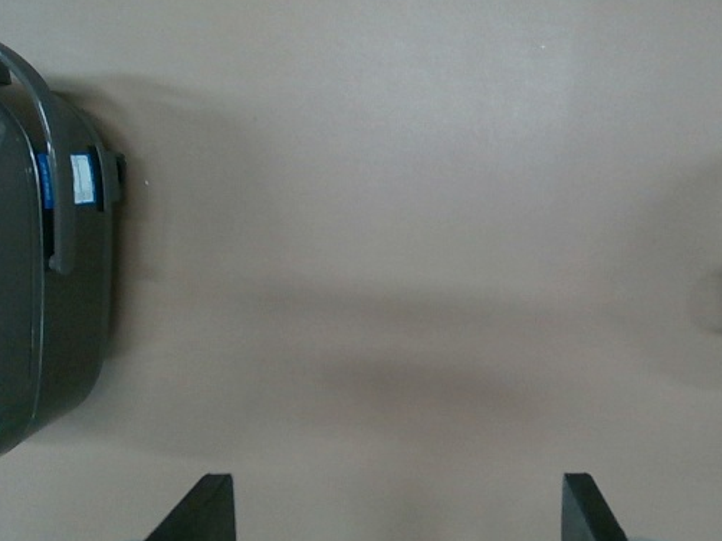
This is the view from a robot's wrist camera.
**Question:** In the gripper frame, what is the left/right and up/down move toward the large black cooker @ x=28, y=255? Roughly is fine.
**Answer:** 33 centimeters left, then 5 centimeters up

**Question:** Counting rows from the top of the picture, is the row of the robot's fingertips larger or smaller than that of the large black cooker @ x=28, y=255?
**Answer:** larger

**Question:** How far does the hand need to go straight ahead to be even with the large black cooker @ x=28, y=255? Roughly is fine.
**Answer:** 30 centimeters

